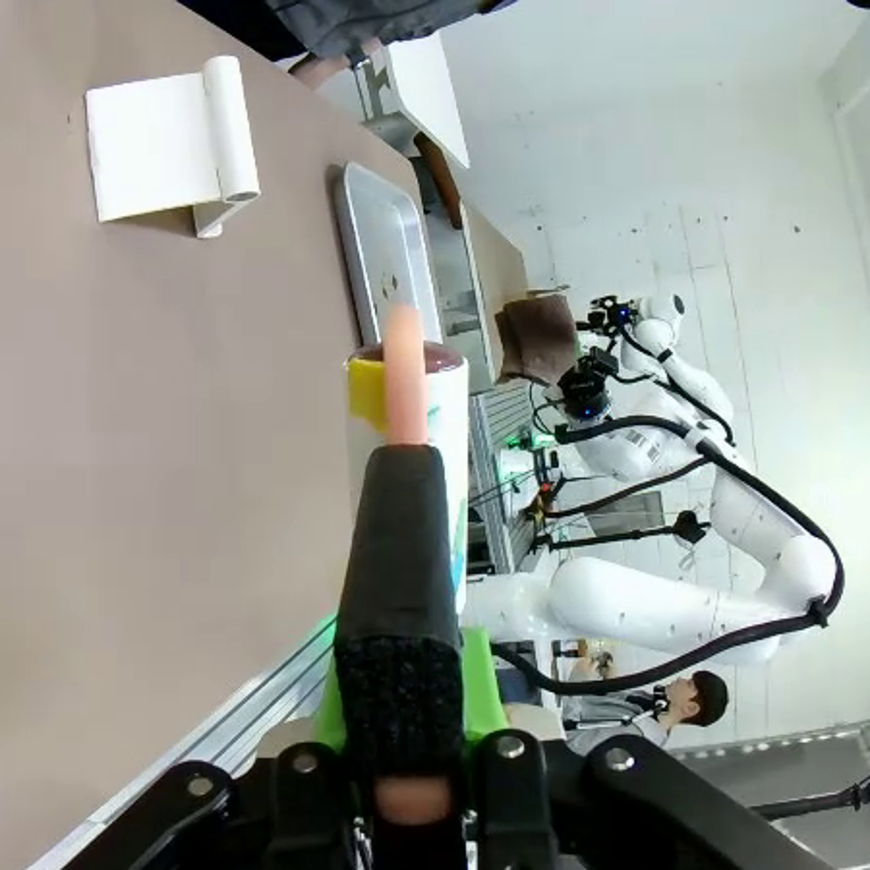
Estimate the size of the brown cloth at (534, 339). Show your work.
Actual size ≈ 11.3 cm
Edge pixels: (503, 342), (576, 337)
Size in pixels = sqrt((576 - 503)^2 + (342 - 337)^2) = 73 px
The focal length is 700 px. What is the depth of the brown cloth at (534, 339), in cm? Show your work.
Distance = focal length * actual size / size in pixels = 700 * 11.3 / 73 = 108.4 cm
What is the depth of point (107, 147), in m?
0.405
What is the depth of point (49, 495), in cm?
36.0
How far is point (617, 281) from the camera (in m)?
3.822
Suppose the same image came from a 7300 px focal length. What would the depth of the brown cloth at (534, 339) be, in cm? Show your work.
Distance = focal length * actual size / size in pixels = 7300 * 11.3 / 73 = 1130.0 cm
